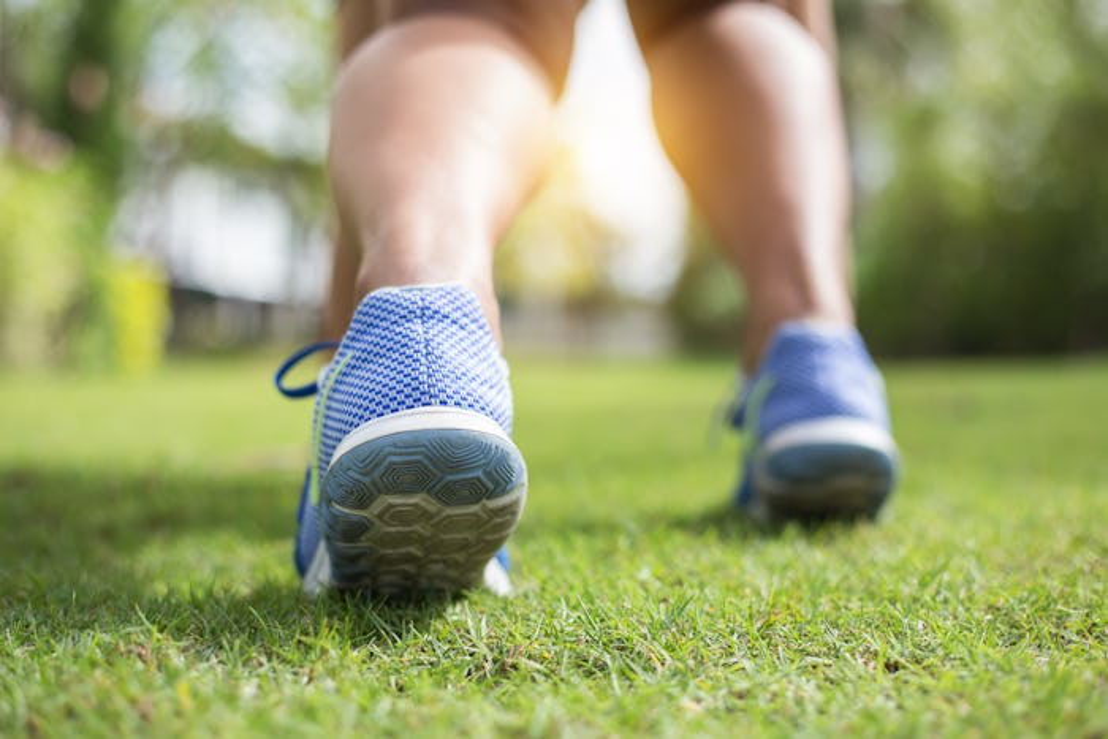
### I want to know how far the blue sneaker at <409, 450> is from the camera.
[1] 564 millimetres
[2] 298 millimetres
[1]

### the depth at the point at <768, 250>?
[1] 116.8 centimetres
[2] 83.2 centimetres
[2]

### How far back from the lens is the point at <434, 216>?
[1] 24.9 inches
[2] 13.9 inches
[1]

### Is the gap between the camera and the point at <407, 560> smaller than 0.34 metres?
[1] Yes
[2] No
[2]

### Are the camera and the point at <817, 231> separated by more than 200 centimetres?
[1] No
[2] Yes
[1]

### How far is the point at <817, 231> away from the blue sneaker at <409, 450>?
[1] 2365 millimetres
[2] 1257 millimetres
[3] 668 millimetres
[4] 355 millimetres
[4]

